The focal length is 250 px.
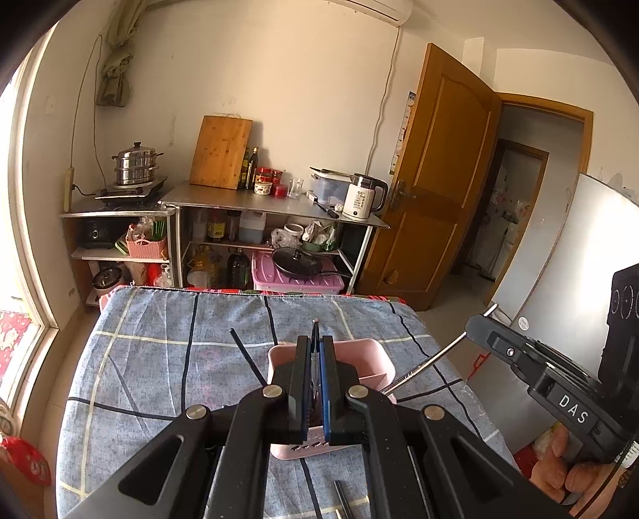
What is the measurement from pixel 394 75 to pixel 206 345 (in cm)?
189.4

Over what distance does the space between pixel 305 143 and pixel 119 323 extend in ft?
4.677

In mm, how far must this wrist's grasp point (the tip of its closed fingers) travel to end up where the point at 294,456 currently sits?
254

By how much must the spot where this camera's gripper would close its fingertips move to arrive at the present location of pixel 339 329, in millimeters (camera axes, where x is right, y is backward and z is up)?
(50, -404, -76)

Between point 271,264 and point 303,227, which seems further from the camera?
point 303,227

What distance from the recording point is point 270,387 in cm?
8.1

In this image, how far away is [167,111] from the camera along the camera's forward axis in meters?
1.017

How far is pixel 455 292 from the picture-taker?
256.5 centimetres

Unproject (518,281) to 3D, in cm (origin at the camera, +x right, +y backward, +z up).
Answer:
(225.4, -204.7, -2.3)

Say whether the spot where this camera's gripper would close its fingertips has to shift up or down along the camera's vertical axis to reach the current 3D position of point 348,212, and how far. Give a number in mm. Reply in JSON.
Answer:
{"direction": "up", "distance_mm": 390}

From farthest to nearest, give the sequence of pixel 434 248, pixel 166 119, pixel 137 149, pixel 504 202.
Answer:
pixel 504 202 > pixel 434 248 > pixel 166 119 > pixel 137 149

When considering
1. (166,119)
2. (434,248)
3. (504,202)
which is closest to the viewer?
(166,119)

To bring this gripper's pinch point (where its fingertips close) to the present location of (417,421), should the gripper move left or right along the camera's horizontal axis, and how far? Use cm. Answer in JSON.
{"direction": "right", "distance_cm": 3.4}

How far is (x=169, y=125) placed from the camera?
1.078 m

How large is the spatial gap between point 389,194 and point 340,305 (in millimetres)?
1027

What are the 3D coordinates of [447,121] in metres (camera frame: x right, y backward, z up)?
(0.809, -1.123, 0.979)

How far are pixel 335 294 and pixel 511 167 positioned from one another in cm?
321.6

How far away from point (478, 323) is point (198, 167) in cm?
153.5

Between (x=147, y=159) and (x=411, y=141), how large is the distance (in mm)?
1447

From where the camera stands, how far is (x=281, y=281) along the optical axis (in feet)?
4.452

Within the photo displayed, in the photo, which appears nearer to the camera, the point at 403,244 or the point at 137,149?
the point at 137,149

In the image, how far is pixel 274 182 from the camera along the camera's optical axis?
4.673 feet

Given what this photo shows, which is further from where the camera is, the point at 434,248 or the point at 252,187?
the point at 434,248

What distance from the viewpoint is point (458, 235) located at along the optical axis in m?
1.654

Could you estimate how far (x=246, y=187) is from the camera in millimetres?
1385

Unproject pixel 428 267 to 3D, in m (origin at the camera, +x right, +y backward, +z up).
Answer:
(0.862, -1.751, 0.091)

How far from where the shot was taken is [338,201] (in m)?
1.390
